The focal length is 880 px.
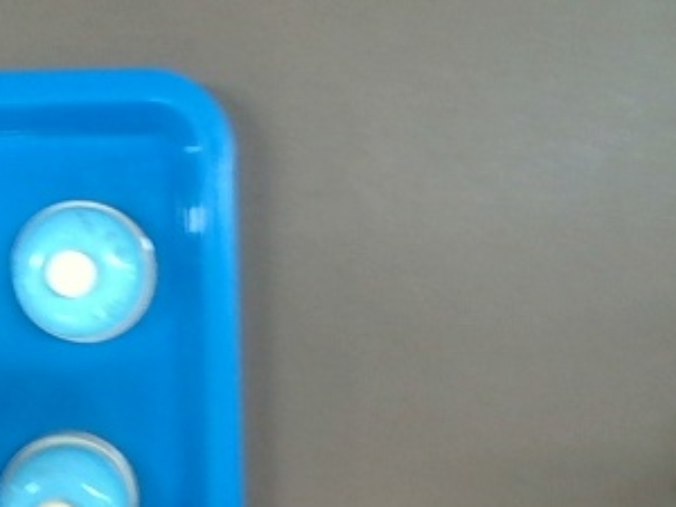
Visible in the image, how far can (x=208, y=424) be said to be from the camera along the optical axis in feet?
1.264

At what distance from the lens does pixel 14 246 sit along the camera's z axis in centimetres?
39.9

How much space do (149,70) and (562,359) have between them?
237 millimetres

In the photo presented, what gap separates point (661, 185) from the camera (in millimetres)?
441

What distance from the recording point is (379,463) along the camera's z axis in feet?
1.392

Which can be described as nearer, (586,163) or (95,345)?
(95,345)

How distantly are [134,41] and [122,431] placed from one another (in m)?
0.183

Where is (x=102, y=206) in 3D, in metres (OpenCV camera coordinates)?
(-0.106, -0.021, 0.389)

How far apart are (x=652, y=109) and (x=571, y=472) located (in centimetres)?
17.9

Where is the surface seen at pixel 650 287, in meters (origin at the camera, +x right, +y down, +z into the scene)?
(0.150, 0.018, 0.441)

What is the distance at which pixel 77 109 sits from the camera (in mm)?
382

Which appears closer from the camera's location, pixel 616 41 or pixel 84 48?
pixel 84 48

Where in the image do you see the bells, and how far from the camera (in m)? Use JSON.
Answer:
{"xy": [86, 271], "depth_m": 0.362}

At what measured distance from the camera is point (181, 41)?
0.413m

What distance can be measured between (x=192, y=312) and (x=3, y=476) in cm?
11.6

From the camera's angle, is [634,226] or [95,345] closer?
[95,345]

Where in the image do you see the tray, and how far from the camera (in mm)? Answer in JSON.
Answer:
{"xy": [224, 377], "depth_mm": 384}

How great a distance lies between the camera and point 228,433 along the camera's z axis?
1.259 ft

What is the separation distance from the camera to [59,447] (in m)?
0.382
